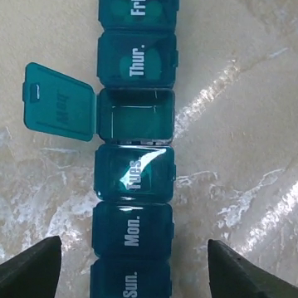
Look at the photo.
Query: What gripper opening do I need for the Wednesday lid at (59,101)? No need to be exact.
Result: Around 3 centimetres, I'd say.
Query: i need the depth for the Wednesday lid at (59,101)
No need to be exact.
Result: About 14 centimetres from the camera.
